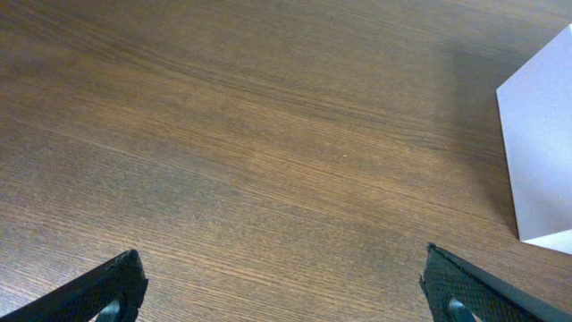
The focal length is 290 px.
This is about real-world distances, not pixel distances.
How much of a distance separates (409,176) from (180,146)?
0.734 feet

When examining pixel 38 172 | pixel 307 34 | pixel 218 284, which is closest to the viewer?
pixel 218 284

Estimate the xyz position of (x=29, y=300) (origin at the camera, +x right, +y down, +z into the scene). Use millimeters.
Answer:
(-185, 99, 207)

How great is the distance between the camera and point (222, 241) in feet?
0.78

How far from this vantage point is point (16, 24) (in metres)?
0.33

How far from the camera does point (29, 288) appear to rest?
0.21 m

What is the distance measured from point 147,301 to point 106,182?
109mm

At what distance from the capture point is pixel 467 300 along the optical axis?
0.07 m

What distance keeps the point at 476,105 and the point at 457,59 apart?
0.242 ft

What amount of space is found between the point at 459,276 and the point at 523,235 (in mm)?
252

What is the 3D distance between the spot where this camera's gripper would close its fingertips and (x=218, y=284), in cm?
15.2

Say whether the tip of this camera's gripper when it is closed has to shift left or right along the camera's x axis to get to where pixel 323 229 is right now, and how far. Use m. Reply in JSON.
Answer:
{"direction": "right", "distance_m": 0.032}

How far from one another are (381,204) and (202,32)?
0.28 metres

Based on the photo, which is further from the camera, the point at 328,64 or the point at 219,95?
the point at 328,64

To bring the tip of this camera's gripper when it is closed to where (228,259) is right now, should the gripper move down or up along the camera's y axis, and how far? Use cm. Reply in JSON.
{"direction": "down", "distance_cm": 4.5}

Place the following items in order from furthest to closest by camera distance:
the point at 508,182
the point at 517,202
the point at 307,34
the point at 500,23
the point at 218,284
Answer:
1. the point at 500,23
2. the point at 307,34
3. the point at 508,182
4. the point at 517,202
5. the point at 218,284

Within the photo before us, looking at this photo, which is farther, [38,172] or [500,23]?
[500,23]

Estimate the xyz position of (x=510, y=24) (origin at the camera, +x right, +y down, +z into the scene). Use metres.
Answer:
(0.327, -0.200, 0.419)

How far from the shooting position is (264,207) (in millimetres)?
256

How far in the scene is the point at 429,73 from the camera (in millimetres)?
355

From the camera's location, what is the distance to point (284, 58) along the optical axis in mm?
342

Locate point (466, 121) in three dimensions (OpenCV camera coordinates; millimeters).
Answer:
(204, -46, 326)

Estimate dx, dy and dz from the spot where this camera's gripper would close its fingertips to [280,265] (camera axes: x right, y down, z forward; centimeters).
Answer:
(-0.5, 5.0, 14.0)

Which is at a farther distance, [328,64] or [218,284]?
[328,64]

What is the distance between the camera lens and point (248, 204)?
256 millimetres

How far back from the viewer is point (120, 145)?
270 mm

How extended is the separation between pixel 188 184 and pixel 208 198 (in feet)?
0.07
